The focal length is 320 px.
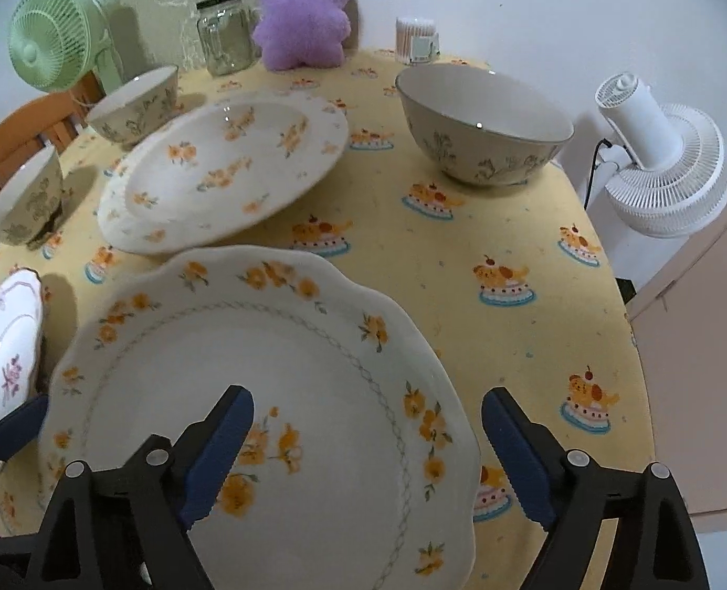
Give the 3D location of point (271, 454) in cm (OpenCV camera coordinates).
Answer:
(-4.2, 7.2, 12.9)

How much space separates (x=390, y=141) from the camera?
0.262 m

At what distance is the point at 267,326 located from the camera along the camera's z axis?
155mm

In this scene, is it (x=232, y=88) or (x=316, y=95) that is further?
(x=232, y=88)

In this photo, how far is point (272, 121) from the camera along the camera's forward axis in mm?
258

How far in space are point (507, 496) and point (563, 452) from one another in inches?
2.95

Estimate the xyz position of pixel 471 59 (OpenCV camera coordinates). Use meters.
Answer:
(0.181, -0.401, 0.419)

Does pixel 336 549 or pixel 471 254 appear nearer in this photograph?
pixel 336 549

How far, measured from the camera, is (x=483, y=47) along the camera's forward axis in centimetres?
41.0

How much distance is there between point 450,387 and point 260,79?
17.86 inches

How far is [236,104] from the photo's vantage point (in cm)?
25.9

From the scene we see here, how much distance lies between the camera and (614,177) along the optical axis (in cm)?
42.4

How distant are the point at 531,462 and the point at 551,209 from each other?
8.56 inches

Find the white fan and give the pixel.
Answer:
[656, 140]

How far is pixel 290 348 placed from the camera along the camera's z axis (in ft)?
0.490

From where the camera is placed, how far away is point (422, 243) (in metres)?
0.200

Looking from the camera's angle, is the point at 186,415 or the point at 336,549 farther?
the point at 186,415

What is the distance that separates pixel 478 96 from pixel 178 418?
0.309 m
